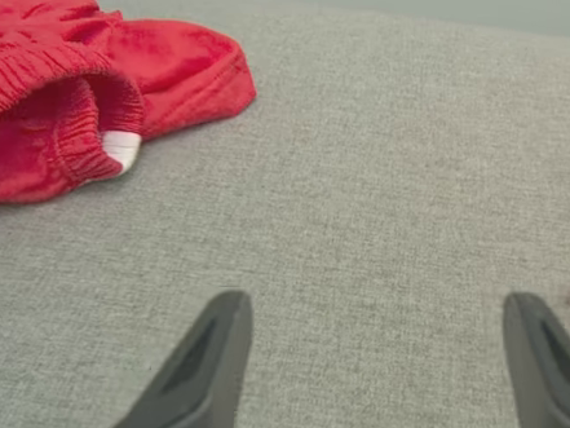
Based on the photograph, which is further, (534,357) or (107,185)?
(107,185)

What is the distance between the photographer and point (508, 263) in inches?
8.31

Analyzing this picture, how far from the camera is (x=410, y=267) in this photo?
210 mm

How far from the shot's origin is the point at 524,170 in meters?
0.253

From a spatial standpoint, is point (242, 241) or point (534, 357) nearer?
point (534, 357)

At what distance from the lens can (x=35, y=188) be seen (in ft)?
0.752

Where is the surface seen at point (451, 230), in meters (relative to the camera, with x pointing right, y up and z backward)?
(0.060, -0.006, -0.224)

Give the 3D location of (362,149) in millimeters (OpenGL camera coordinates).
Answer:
(32, 26, -262)

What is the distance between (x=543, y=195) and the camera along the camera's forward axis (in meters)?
0.241

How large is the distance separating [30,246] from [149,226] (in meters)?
0.038

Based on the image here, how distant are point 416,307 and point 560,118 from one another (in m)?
0.148

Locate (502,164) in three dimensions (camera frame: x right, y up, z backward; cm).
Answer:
(8.9, 2.0, -25.6)

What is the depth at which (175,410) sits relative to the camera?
81 mm

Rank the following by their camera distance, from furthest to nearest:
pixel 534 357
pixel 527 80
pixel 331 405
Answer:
1. pixel 527 80
2. pixel 331 405
3. pixel 534 357

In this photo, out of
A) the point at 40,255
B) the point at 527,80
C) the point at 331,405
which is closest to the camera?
the point at 331,405

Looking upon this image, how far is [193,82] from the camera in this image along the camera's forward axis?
0.269 meters

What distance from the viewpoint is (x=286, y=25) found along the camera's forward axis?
1.183 ft

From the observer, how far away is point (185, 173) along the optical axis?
9.71 inches

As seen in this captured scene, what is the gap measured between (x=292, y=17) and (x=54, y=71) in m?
0.178

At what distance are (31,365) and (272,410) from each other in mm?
69

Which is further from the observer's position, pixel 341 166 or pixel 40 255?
pixel 341 166

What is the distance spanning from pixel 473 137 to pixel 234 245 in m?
0.121

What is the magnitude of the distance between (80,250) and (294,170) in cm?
8.3
